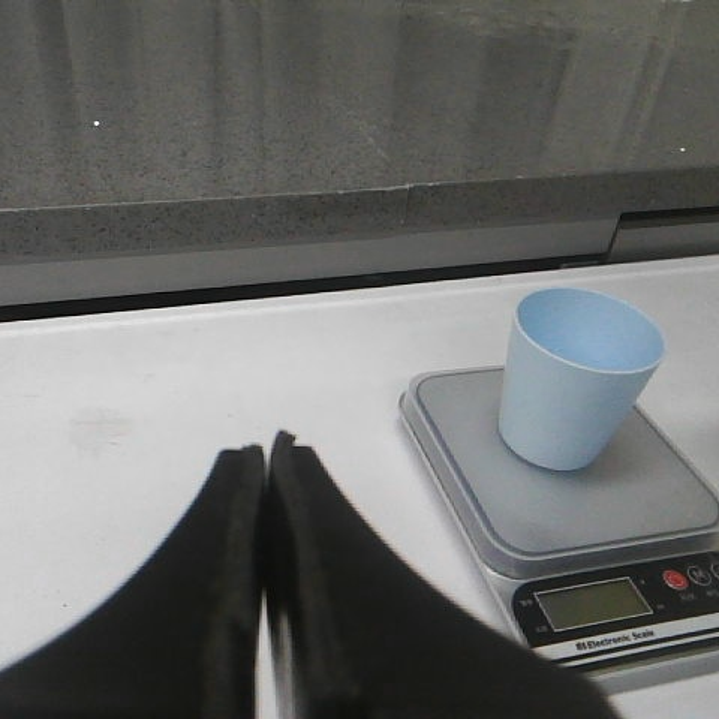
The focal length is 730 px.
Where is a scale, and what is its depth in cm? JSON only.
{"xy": [611, 565], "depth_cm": 38.8}
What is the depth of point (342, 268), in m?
0.630
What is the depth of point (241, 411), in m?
0.502
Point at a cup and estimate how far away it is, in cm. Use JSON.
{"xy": [584, 351], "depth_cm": 41.5}
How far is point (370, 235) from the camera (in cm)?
60.2
